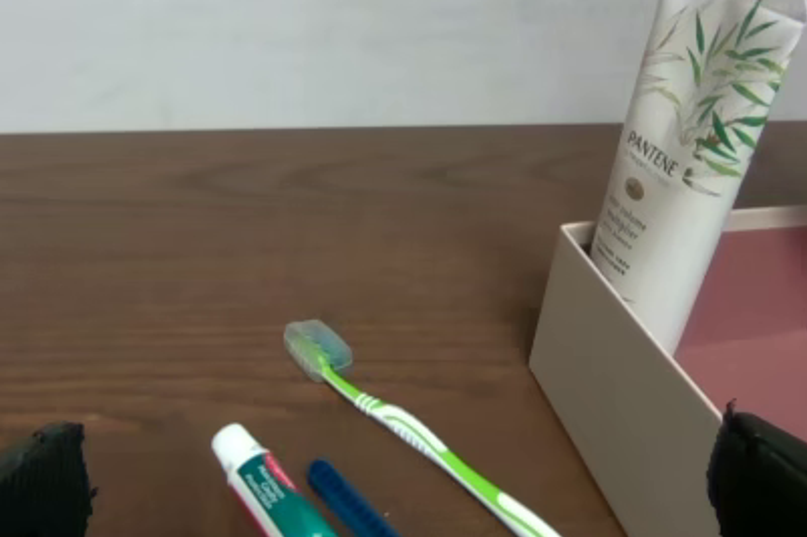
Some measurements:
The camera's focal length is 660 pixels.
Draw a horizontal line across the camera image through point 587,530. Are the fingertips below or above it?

above

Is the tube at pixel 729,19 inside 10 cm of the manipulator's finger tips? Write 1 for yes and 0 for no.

0

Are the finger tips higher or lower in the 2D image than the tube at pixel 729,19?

lower

